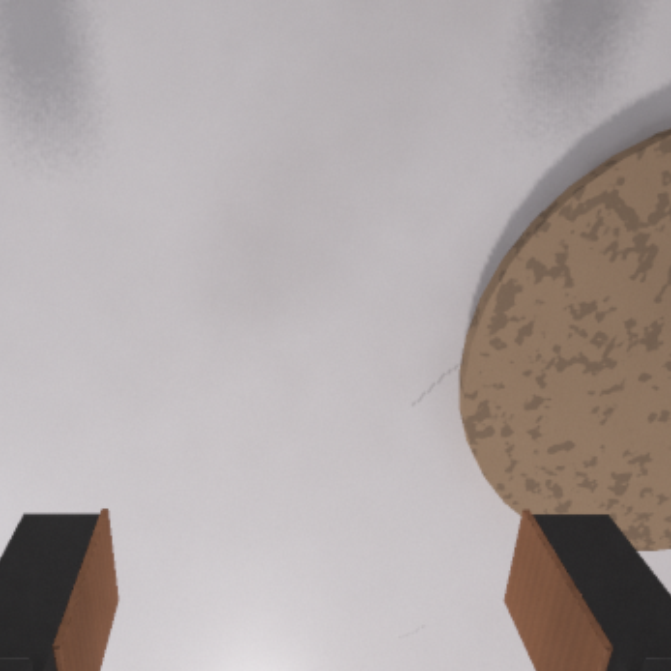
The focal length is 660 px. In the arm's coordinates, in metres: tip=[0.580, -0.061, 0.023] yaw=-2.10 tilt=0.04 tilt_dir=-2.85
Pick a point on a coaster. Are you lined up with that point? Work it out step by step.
Coaster: pixel (627, 345)
Spot straight below the gripper: (297, 446)
Gap right in the picture ~ 0.069 m
Gap up in the picture ~ 0.027 m
Picture right, in the arm's axes = (cos(yaw), sin(yaw)) = (cos(-2.10), sin(-2.10)) = (-0.505, -0.863)
Picture up, in the arm's axes = (-sin(yaw), cos(yaw)) = (0.863, -0.505)
Move = gap right * picture right + gap up * picture up = 0.069 * (-0.505, -0.863) + 0.027 * (0.863, -0.505) = (-0.012, -0.073) m
Goal = tip + move = (0.580, -0.061) + (-0.012, -0.073) = (0.568, -0.134) m
Length of the move = sqrt((-0.012)**2 + (-0.073)**2) = 0.074 m
Lined up (within 0.02 m)? 0.074 >= 0.02, so no
